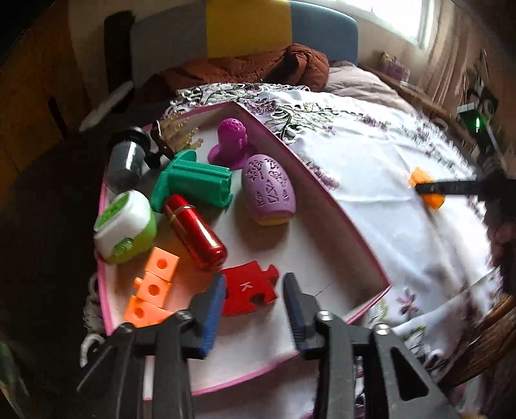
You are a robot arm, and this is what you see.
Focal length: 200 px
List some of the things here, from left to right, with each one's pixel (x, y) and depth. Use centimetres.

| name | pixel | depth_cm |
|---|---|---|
| white green plastic device | [126, 228] | 11.3 |
| orange toy blocks | [144, 308] | 10.8 |
| green plastic toy | [198, 181] | 15.3 |
| red metallic bottle | [207, 250] | 13.4 |
| magenta plastic toy | [233, 149] | 19.9 |
| red puzzle piece | [246, 281] | 12.7 |
| magenta plastic toy | [269, 195] | 15.2 |
| brown puffer jacket | [295, 64] | 48.3 |
| white pink tray | [329, 259] | 15.0 |

